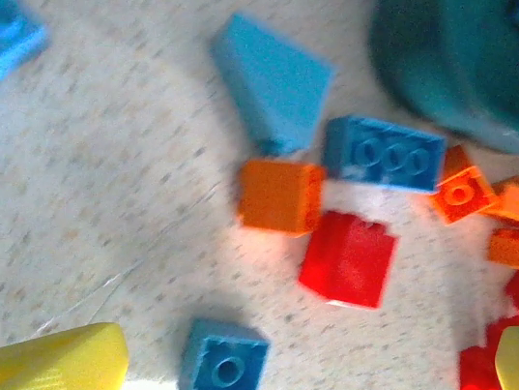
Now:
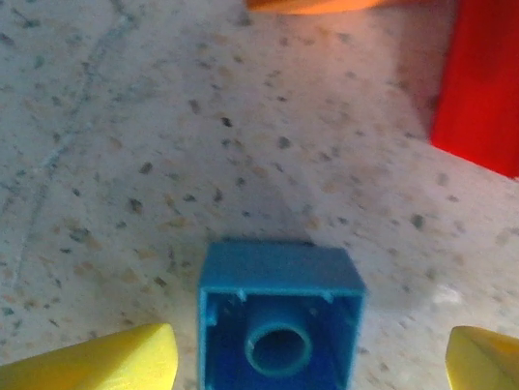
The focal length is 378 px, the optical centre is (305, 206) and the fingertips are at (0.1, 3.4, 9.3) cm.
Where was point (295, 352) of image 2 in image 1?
[233, 374]
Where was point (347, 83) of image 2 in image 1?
[267, 253]
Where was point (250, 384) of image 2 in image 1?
out of view
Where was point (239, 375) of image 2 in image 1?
[205, 387]
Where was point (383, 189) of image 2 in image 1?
[276, 301]
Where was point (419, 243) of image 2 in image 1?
[289, 329]
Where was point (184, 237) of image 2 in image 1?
[179, 317]
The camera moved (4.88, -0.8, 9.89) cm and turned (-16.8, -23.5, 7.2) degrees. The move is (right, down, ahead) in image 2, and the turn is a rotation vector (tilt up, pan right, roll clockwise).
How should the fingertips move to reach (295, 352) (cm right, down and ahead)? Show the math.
In image 1: (233, 374)
Lens distortion: small
Corrected for the turn = (233, 374) rotated by (16.8, 23.5, -7.2) degrees = (404, 252)
Parallax in x = 404 - 295 = 109 px
Pixels from centre = 404 - 305 = 99 px
Depth = (focal length * move right - pixels from centre * move ahead) / parallax = (378 * 4.88 - 99 * 9.89) / 109 = (1844.64 - 979.11) / 109 = 865.53 / 109 = 7.9 cm
Right of the camera = (x - centre x) * depth / focal length = (295 - 305) * 7.9 / 378 = -0.2 cm
Down from the camera = (y - centre y) * depth / focal length = (352 - 206) * 7.9 / 378 = 3.1 cm
From the fingertips = (right, down, depth) - fingertips = (-0.2, 3.1, 7.9) - (0.1, 3.4, 9.3) = (-0.3, -0.3, -1.4) cm
Between the fingers? yes
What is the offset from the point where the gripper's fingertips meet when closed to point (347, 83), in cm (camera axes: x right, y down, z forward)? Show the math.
In image 1: (267, 253)
Lens distortion: small
Corrected for the turn = (267, 253) rotated by (16.8, 23.5, -7.2) degrees = (426, 134)
Parallax in x = 426 - 347 = 79 px
Pixels from centre = 426 - 305 = 121 px
Depth = (focal length * move right - pixels from centre * move ahead) / parallax = (378 * 4.88 - 121 * 9.89) / 79 = (1844.64 - 1196.69) / 79 = 647.95 / 79 = 8.2 cm
Right of the camera = (x - centre x) * depth / focal length = (347 - 305) * 8.2 / 378 = 0.9 cm
Down from the camera = (y - centre y) * depth / focal length = (83 - 206) * 8.2 / 378 = -2.7 cm
From the fingertips = (right, down, depth) - fingertips = (0.9, -2.7, 8.2) - (0.1, 3.4, 9.3) = (0.8, -6.1, -1.1) cm
Between the fingers? no
